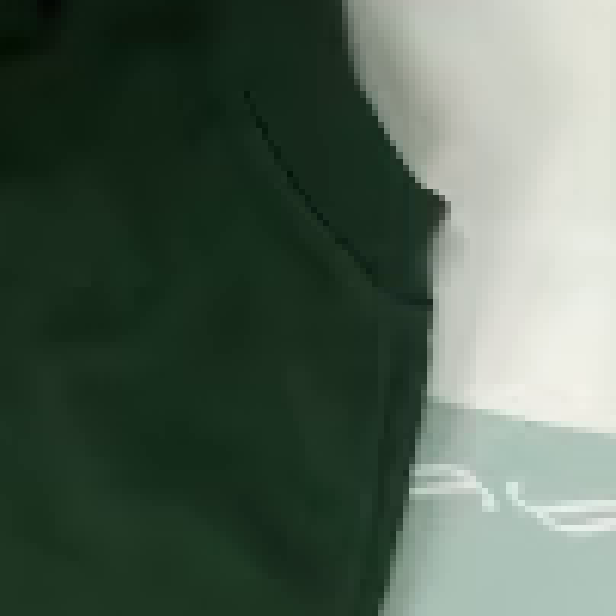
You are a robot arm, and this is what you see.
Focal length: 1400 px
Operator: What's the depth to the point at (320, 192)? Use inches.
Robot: 11.0 in
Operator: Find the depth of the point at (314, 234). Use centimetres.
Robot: 28.4 cm
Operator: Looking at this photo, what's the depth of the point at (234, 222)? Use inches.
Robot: 11.5 in
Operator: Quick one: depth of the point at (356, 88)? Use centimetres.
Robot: 26.7 cm
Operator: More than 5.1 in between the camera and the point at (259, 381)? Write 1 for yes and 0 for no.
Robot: 1
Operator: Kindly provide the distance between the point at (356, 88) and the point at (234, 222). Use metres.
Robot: 0.042 m
